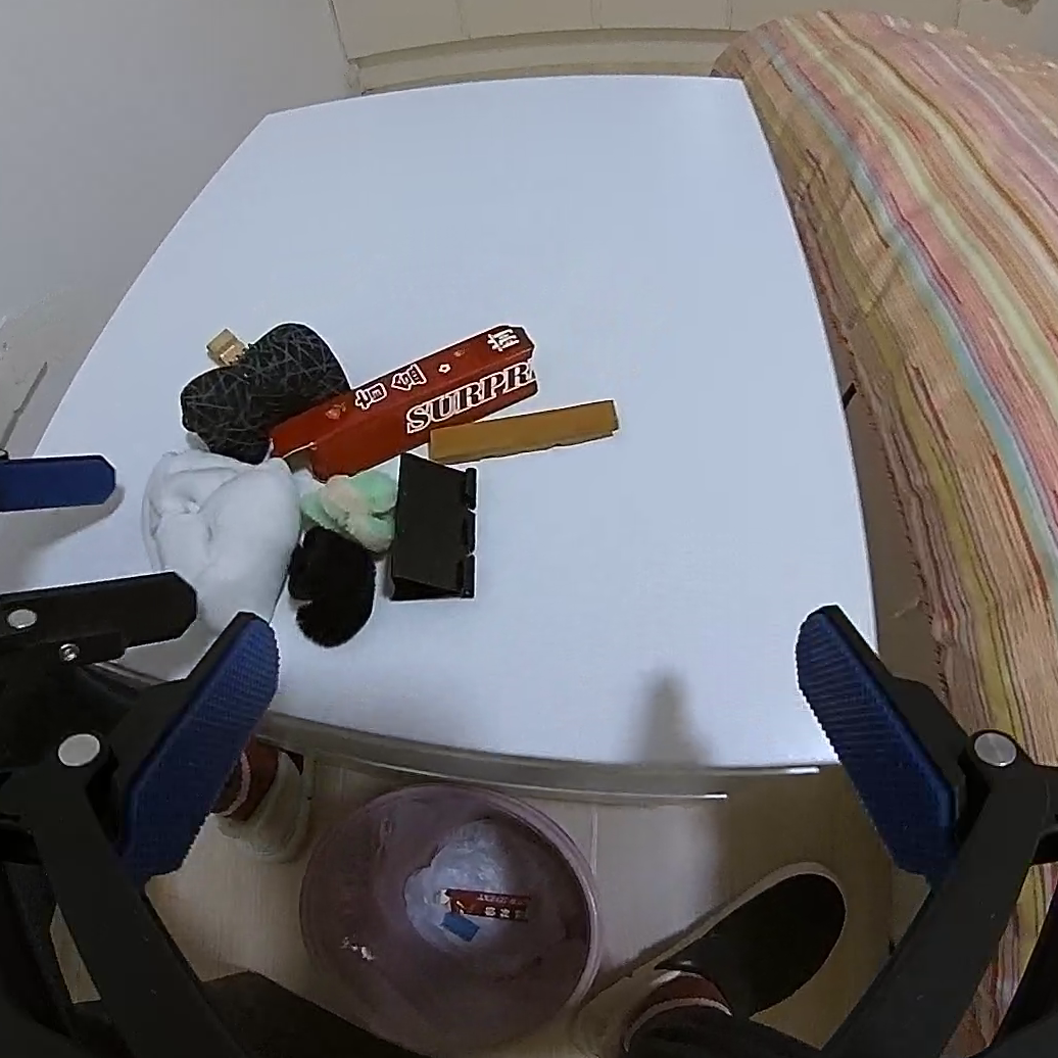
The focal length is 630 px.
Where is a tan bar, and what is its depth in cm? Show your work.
Pixel: (522, 426)
Edge pixels: (428, 450), (618, 418)
Size in pixels = √((618 − 428)² + (450 − 418)²) = 193 px
Physical size ≈ 6.1 cm
Depth = focal length × physical size / size in pixels = 630 × 6.1 / 193 = 19.9 cm
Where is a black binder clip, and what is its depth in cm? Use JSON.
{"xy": [435, 531], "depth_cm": 17.5}
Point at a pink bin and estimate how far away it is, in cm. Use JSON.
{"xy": [446, 887], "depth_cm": 48.7}
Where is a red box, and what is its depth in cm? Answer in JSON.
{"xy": [422, 399], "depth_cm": 20.0}
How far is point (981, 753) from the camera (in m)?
0.061
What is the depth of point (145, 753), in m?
0.062
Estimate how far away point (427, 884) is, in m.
0.485
